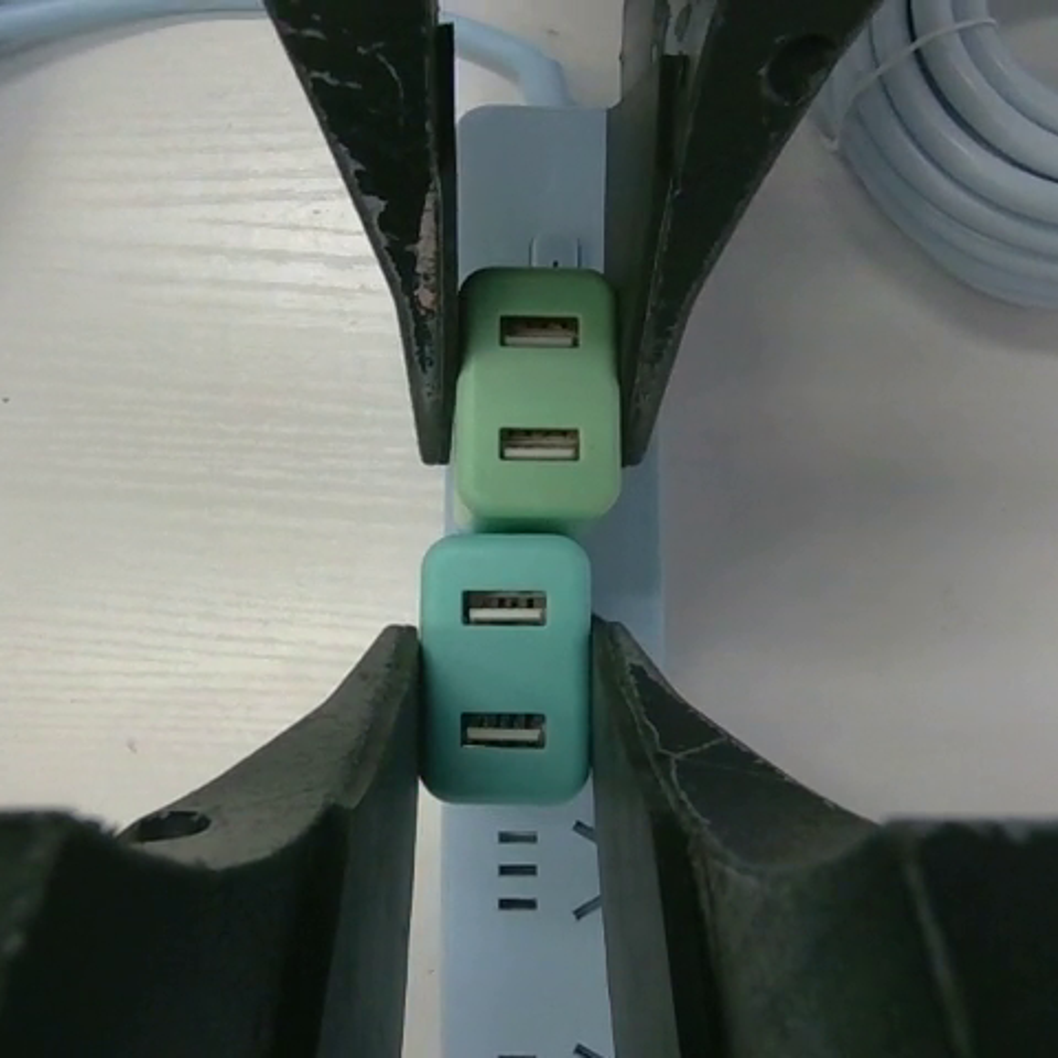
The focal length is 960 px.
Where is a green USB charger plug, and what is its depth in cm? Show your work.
Position in the image: (503, 622)
Endpoints: (505, 536), (505, 803)
Span in the image = 803 - 536 = 267 px
True span: about 3.9 cm
Distance = focal length * true span / span in the image = 960 * 3.9 / 267 = 14.0 cm
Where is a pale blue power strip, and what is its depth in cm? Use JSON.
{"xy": [523, 913], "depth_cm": 20.4}
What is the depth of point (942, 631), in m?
0.23
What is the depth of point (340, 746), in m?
0.09
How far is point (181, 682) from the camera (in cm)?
23.6
